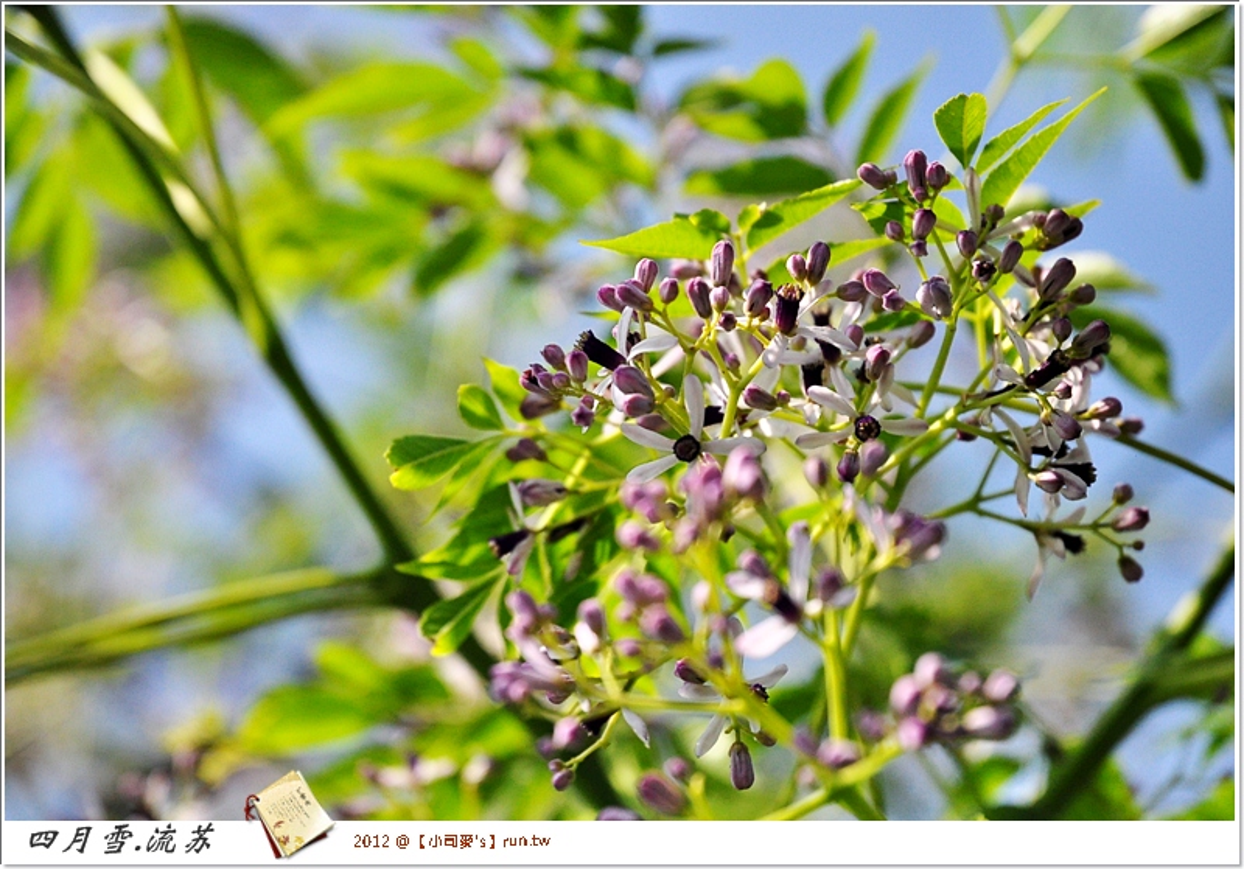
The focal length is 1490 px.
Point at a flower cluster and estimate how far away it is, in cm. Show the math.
Pixel: (856, 464)
Opposite edges: (538, 711), (1079, 230)
Span in the image = sqrt((1079 - 538)^2 + (711 - 230)^2) = 724 px
Physical span ≈ 10.9 cm
Distance from the camera = focal length * physical span / span in the image = 1490 * 10.9 / 724 = 22.4 cm
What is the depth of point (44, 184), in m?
0.38
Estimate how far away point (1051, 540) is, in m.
0.23
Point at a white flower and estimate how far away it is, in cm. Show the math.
Pixel: (684, 442)
Opposite edges: (627, 474), (753, 437)
Span in the image = sqrt((753 - 627)^2 + (474 - 437)^2) = 131 px
Physical span ≈ 2.0 cm
Distance from the camera = focal length * physical span / span in the image = 1490 * 2.0 / 131 = 22.7 cm
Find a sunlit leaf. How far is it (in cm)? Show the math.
Pixel: (758, 177)
Opposite edges: (686, 184), (828, 173)
Span in the image = sqrt((828 - 686)^2 + (184 - 173)^2) = 142 px
Physical span ≈ 2.9 cm
Distance from the camera = focal length * physical span / span in the image = 1490 * 2.9 / 142 = 30.4 cm
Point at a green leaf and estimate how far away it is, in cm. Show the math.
Pixel: (372, 94)
Opposite edges: (268, 118), (464, 80)
Span in the image = sqrt((464 - 268)^2 + (118 - 80)^2) = 200 px
Physical span ≈ 4.7 cm
Distance from the camera = focal length * physical span / span in the image = 1490 * 4.7 / 200 = 35.0 cm
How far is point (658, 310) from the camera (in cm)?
23.2
